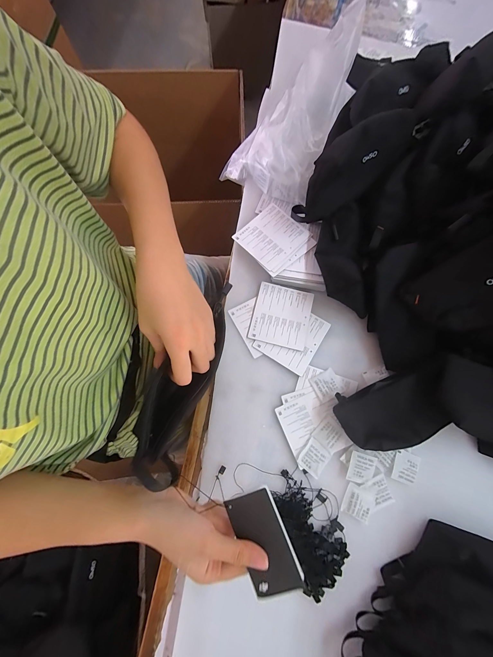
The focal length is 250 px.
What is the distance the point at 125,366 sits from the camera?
0.960ft

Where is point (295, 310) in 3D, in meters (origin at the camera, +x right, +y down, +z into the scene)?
(0.080, -0.029, 0.410)

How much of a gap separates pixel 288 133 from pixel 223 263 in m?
0.25

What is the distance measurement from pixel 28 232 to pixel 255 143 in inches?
16.13

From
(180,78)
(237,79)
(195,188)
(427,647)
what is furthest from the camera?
(195,188)

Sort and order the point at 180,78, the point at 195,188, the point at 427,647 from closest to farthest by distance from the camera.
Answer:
the point at 427,647
the point at 180,78
the point at 195,188

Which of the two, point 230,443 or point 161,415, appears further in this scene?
point 230,443

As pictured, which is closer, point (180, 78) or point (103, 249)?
point (103, 249)

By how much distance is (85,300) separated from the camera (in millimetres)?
235

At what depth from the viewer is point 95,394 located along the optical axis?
10.87 inches

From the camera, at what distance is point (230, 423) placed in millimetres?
370

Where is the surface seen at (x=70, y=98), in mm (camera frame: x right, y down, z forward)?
(-155, -203, 219)

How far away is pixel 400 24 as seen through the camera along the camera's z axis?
23.72 inches

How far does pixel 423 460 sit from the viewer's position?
0.36m

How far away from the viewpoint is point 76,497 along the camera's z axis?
256 mm

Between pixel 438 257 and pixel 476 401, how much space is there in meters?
0.19

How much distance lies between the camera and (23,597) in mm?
480

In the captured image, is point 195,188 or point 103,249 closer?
point 103,249

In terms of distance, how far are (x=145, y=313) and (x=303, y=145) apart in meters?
0.38

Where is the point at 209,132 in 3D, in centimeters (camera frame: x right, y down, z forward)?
(-14.5, -76.8, 97.4)

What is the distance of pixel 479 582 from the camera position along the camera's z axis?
0.27 m

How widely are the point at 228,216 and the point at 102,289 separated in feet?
1.51

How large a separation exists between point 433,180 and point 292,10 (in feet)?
2.04
